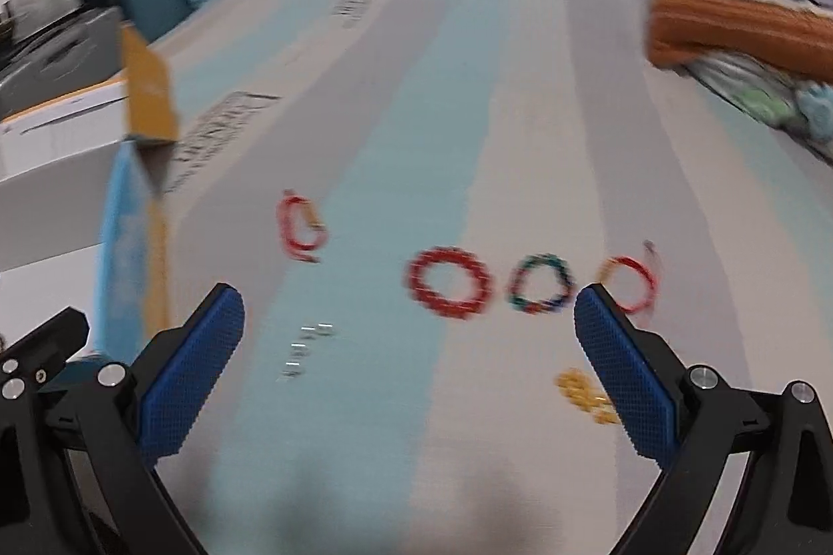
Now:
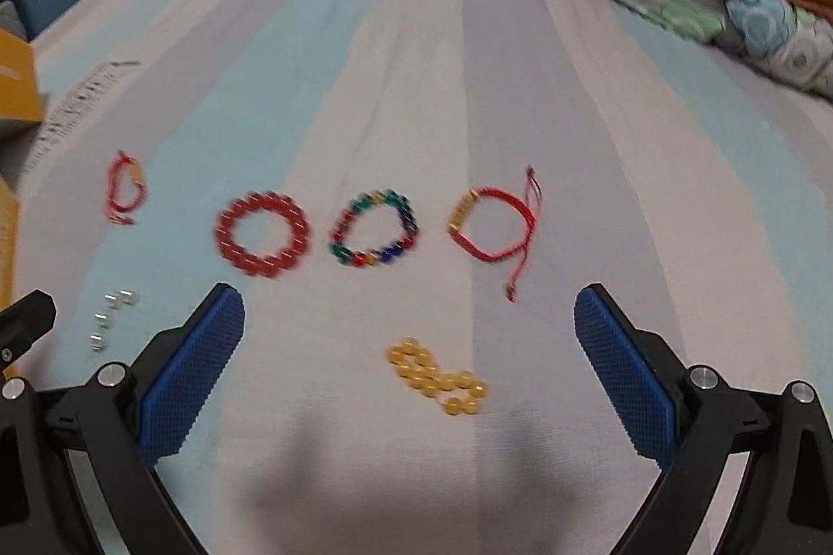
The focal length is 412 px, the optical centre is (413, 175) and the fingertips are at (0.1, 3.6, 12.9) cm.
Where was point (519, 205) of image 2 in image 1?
[643, 271]
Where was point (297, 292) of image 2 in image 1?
[485, 332]
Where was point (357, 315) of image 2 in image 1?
[533, 351]
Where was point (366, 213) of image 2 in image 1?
[533, 270]
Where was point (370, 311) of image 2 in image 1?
[543, 348]
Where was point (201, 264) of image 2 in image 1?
[395, 304]
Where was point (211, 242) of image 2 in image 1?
[404, 286]
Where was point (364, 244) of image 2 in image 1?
[535, 296]
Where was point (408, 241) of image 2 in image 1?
[567, 295]
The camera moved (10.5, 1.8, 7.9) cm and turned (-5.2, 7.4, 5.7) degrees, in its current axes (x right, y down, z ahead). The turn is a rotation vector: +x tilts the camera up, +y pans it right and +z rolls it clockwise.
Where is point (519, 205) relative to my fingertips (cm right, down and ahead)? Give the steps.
Same point in image 1: (643, 271)
Lens distortion: too large to triangulate
Depth ≈ 30.5 cm
Right of the camera ≈ 8.0 cm
Down from the camera ≈ 2.3 cm
From the fingertips = (right, down, depth) - fingertips = (8.0, 2.3, 30.5) - (0.1, 3.6, 12.9) = (7.9, -1.3, 17.6) cm
Is that point where the fingertips would close? no
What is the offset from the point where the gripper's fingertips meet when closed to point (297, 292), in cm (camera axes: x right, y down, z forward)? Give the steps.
Same point in image 1: (485, 332)
Lens distortion: too large to triangulate
Depth ≈ 25.5 cm
Right of the camera ≈ -7.6 cm
Down from the camera ≈ 7.7 cm
From the fingertips = (right, down, depth) - fingertips = (-7.6, 7.7, 25.5) - (0.1, 3.6, 12.9) = (-7.7, 4.1, 12.6) cm
Is that point where the fingertips would close? no
